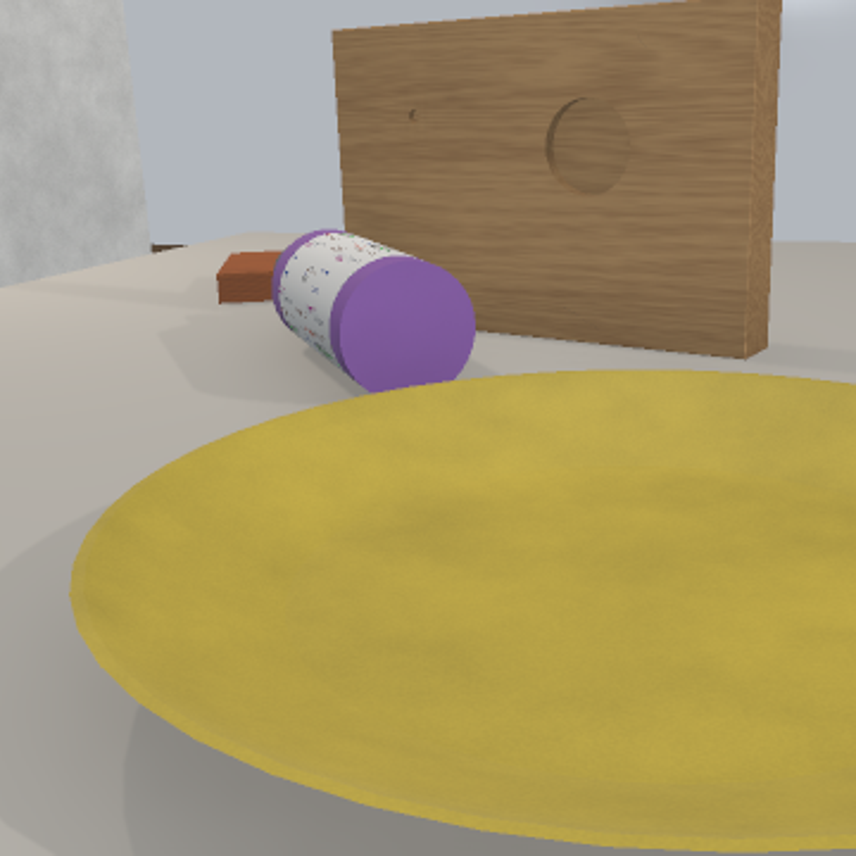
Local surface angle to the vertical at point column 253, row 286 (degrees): 0
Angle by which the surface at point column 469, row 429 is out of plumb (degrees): 66
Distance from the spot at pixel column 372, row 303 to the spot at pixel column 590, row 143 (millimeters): 145
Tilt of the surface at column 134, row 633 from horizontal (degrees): 29
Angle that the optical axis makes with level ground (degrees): 17
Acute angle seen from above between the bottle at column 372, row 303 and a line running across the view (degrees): 70
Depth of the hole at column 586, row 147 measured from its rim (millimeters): 7
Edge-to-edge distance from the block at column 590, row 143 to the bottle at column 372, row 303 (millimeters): 12
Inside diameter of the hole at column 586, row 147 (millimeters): 42
